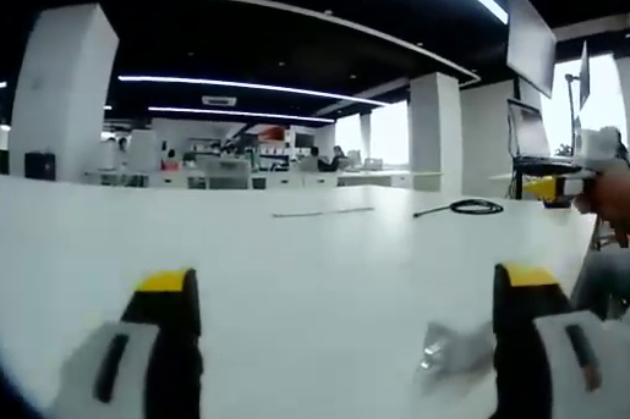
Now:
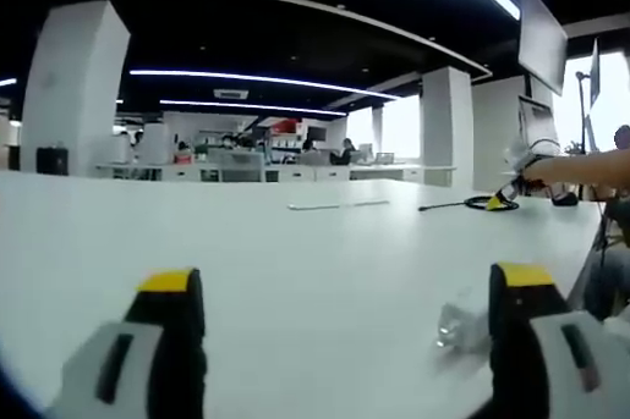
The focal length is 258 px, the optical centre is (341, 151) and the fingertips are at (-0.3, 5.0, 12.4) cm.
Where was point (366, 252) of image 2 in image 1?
[350, 261]
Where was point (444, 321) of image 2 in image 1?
[430, 341]
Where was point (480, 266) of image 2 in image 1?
[471, 275]
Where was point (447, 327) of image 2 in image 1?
[432, 348]
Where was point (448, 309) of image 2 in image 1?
[434, 328]
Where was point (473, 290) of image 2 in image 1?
[462, 305]
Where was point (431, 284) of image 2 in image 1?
[421, 294]
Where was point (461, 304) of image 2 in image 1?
[449, 322]
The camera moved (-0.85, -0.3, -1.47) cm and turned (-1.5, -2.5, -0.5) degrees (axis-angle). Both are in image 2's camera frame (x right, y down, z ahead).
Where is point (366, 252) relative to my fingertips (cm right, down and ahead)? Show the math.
Same point in image 1: (350, 261)
Lens distortion: small
With the camera's turn undone = (350, 261) rotated by (1.5, 2.5, 0.5) degrees = (360, 253)
Parallax in x = 360 - 366 = -6 px, too small to triangulate
Depth ≈ 34.8 cm
Right of the camera ≈ 3.6 cm
Down from the camera ≈ 14.4 cm
From the fingertips = (right, down, depth) - fingertips = (3.6, 14.4, 34.8) - (-0.3, 5.0, 12.4) = (3.9, 9.4, 22.4) cm
Is that point where the fingertips would close? no
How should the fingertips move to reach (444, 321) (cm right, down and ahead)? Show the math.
Same point in image 1: (430, 341)
Lens distortion: too large to triangulate
Depth ≈ 13.9 cm
Right of the camera ≈ 7.1 cm
Down from the camera ≈ 11.8 cm
From the fingertips = (right, down, depth) - fingertips = (7.1, 11.8, 13.9) - (-0.3, 5.0, 12.4) = (7.4, 6.8, 1.5) cm
Is that point where the fingertips would close? no
